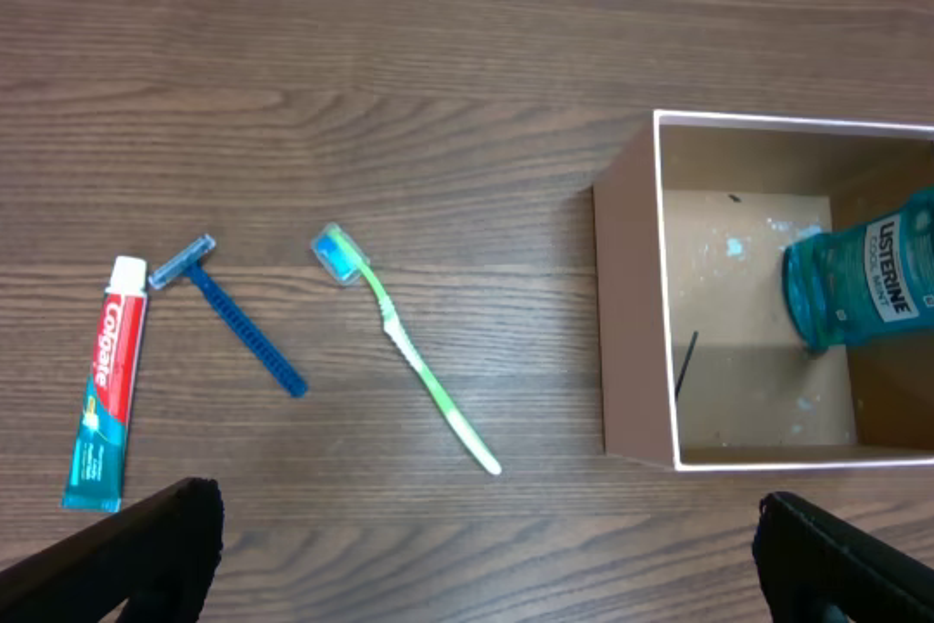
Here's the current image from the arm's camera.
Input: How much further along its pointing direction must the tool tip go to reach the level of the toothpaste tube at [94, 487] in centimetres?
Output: Still 16.7 centimetres.
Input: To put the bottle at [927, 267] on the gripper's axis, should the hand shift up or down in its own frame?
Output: For pointing at the bottle at [927, 267], the required vertical shift in the gripper's frame is down.
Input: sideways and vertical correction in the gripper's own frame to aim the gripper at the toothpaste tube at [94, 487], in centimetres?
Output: Move the gripper 22.0 centimetres left and 15.4 centimetres down.
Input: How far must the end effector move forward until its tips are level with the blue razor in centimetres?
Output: About 24.3 centimetres.
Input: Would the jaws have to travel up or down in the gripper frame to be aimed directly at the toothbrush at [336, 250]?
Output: To aim directly at the toothbrush at [336, 250], the end effector must shift, in its own frame, down.
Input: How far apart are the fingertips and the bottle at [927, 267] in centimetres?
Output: About 30.6 centimetres straight-line.
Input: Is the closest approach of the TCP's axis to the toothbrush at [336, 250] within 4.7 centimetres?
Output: Nope.
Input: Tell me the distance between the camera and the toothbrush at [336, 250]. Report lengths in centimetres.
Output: Estimated at 35.3 centimetres.
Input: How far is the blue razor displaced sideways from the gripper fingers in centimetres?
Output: 18.2 centimetres left, more or less.
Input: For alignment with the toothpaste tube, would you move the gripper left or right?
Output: Left, as far as I can tell.
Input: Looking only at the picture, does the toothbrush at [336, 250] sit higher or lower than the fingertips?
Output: In the picture, the toothbrush at [336, 250] appears higher than the fingertips.
